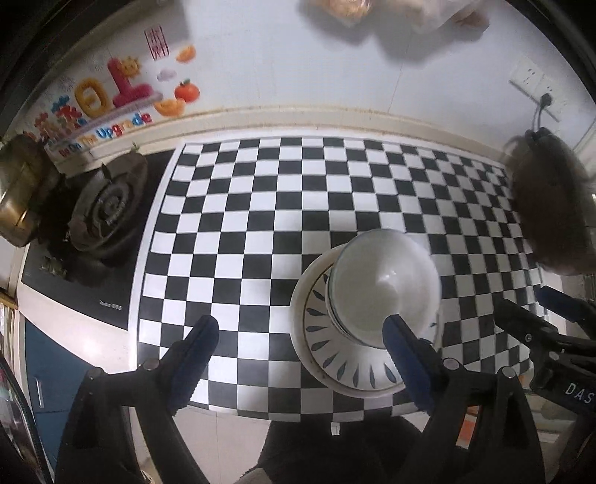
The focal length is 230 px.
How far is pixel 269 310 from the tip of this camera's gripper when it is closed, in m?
0.20

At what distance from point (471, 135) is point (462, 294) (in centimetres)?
49.0

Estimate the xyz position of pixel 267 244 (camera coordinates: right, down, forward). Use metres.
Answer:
(-0.049, -0.013, 0.355)

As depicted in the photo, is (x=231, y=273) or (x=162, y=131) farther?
(x=162, y=131)

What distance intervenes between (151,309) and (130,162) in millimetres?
365

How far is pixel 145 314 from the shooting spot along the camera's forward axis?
315 millimetres

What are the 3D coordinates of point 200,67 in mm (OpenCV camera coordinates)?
(-216, -408, 347)

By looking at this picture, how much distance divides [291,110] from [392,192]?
0.31 m

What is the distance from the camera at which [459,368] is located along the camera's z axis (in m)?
0.07

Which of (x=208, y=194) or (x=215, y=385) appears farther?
(x=208, y=194)

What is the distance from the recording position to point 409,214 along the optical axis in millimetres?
360

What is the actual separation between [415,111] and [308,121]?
276 mm

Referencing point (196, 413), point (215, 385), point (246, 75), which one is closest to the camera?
point (215, 385)

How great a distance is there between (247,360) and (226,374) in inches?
1.51

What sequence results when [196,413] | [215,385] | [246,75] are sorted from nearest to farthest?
[215,385], [246,75], [196,413]

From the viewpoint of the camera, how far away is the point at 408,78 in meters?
0.36

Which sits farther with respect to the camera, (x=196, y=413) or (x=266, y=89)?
(x=196, y=413)

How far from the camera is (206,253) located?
354 millimetres

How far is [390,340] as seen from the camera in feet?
0.36

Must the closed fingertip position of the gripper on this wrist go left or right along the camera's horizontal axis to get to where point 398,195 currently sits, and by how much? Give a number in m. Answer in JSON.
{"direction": "right", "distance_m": 0.179}

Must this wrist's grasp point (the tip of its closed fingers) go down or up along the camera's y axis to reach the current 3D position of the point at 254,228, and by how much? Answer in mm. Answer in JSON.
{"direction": "up", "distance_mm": 74}

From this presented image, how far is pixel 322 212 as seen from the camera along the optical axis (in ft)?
1.22

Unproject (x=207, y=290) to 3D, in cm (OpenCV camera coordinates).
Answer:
(-14.2, 5.9, 33.1)

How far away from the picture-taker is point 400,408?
0.25 metres

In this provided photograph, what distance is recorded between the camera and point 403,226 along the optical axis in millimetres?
350

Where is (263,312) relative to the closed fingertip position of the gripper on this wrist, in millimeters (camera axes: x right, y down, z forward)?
(-50, 51, 186)

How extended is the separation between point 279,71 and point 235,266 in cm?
41.6
